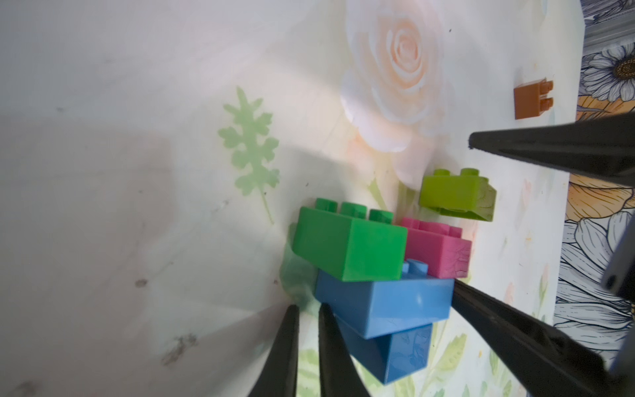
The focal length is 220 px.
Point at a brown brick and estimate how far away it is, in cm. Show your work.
Pixel: (531, 101)
Edges: (531, 83), (536, 116)
Apparent size = sqrt((536 - 531)**2 + (116 - 83)**2) = 33 px
Actual size ~ 3.4 cm
Distance = focal length * actual size / apparent size = 220 * 3.4 / 33 = 22.7 cm
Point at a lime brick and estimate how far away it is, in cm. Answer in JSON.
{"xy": [453, 194], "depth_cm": 13.3}
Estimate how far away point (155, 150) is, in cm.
6.8
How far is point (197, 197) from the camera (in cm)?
7.5
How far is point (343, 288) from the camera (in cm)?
9.1
